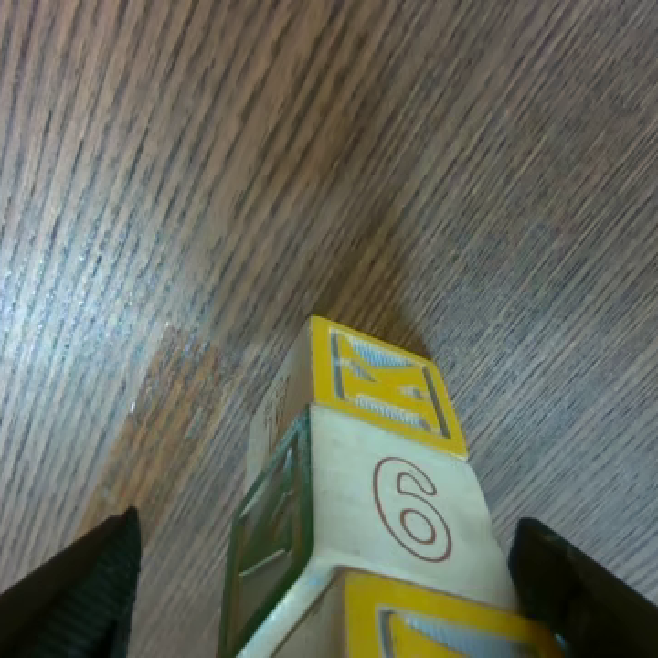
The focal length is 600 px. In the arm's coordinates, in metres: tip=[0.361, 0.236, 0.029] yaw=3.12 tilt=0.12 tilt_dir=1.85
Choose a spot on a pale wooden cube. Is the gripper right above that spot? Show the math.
Pale wooden cube: pixel (377, 618)
Where the gripper would land: (319, 392)
Error right in the picture ≈ 0.005 m
Error up in the picture ≈ 0.021 m (measured in the arm's xy plane; from this camera angle, the point appears below the landing spot)
Picture right, in the arm's axes = (cos(yaw), sin(yaw)) = (cos(3.12), sin(3.12)) = (-1.000, 0.022)
Picture up, in the arm's axes = (-sin(yaw), cos(yaw)) = (-0.022, -1.000)
Move = error right × picture right + error up × picture up = 0.005 × (-1.000, 0.022) + 0.021 × (-0.022, -1.000) = (-0.005, -0.021) m
New position = tip + move = (0.361, 0.236) + (-0.005, -0.021) = (0.356, 0.215) m
Distance to move = √((-0.005)² + (-0.021)²) = 0.022 m
Lined up (within 0.02 m)? 0.022 ≥ 0.02, so no
